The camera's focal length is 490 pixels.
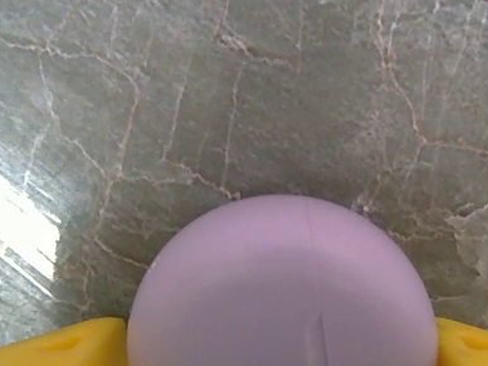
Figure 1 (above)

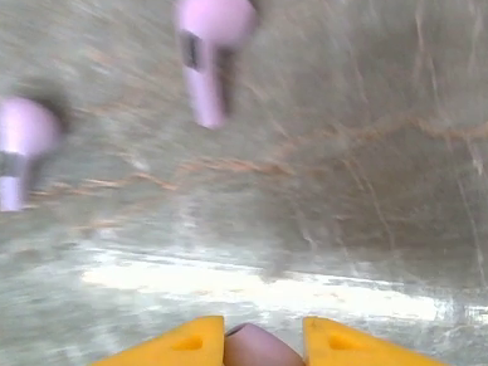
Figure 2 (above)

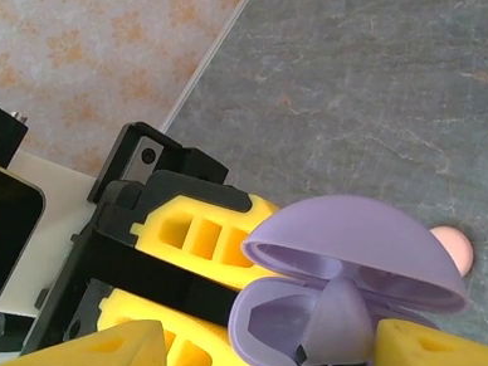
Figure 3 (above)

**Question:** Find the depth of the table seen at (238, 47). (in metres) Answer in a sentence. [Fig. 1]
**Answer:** The scene depth at the table seen at (238, 47) is 0.080 meters.

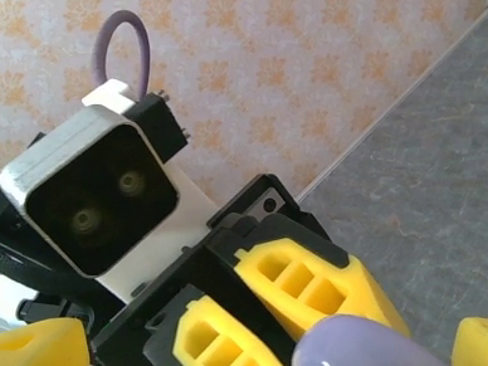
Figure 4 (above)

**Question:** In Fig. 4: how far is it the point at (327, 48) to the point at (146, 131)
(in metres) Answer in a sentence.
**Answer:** The straight-line distance between the point at (327, 48) and the point at (146, 131) is 0.669 meters.

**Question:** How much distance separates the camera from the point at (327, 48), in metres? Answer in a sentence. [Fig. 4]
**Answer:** The point at (327, 48) lies at roughly 0.784 meters from the camera.

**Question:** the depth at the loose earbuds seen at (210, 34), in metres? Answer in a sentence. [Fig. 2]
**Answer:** The loose earbuds seen at (210, 34) sit 0.105 meters from the camera.

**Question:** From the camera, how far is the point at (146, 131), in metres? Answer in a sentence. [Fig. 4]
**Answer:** From where the picture was taken, the point at (146, 131) is about 0.170 meters away.

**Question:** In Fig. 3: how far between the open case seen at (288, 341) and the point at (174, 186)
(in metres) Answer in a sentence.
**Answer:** The straight-line distance between the open case seen at (288, 341) and the point at (174, 186) is 0.063 meters.

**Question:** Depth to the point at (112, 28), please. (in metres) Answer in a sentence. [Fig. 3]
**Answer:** In camera coordinates, the point at (112, 28) has a depth of 0.712 meters.

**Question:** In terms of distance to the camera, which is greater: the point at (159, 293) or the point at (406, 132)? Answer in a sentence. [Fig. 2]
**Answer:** When the point at (159, 293) and the point at (406, 132) are compared by camera distance, the farther is the point at (159, 293).

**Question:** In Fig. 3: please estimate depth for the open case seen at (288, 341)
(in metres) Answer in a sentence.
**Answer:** From the lens, the open case seen at (288, 341) is about 0.110 meters away.

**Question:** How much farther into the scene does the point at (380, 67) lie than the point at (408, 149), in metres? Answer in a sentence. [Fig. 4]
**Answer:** The point at (380, 67) sits deeper in the scene than the point at (408, 149), by 0.138 meters.

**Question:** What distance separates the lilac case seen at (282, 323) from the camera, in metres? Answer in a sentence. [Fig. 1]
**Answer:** The lilac case seen at (282, 323) lies at roughly 0.072 meters from the camera.

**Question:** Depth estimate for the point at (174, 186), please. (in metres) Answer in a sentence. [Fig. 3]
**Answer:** The point at (174, 186) lies at roughly 0.153 meters from the camera.

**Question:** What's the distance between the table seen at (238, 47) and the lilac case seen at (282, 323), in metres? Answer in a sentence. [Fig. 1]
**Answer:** The distance from the table seen at (238, 47) to the lilac case seen at (282, 323) is 0.044 meters.

